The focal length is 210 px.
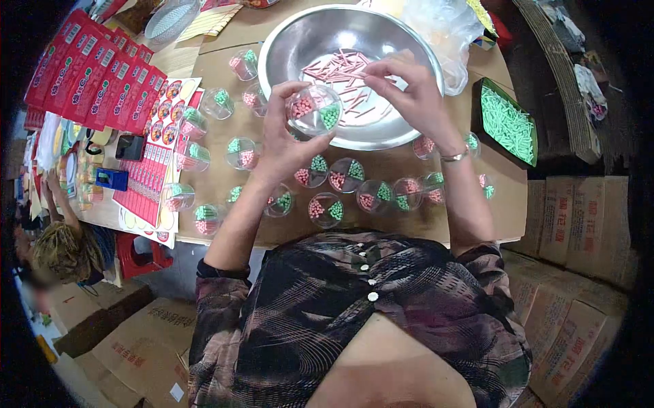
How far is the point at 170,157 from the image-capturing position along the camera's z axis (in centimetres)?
41.3

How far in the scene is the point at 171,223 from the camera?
0.428 m

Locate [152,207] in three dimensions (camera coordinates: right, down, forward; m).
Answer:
(-0.465, 0.011, 0.417)

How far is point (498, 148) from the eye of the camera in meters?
0.402

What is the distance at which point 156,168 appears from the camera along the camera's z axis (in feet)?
1.380

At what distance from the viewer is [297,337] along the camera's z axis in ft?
0.525

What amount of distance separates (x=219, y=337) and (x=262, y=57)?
0.450 meters

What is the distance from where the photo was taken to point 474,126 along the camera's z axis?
0.413 metres

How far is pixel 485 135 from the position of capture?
15.55 inches

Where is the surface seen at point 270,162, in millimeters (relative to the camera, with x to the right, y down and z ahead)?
(-69, -49, 249)

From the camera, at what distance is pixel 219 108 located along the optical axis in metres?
0.403

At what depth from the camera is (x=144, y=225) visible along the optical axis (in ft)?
1.411

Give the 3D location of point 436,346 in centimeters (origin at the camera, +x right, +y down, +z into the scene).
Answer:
(10.1, 13.2, 13.7)
